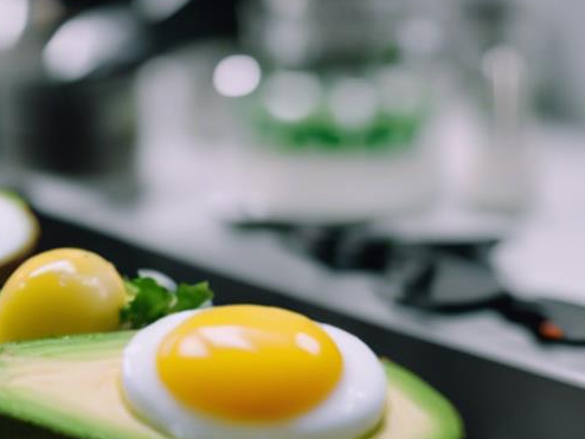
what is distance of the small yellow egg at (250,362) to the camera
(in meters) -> Its depth is about 0.394 meters.
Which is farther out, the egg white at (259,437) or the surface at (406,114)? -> The more distant is the surface at (406,114).
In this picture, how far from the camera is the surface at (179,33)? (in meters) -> Maybe 0.758 meters.
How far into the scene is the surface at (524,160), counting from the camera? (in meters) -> Somewhere near 0.761 meters.
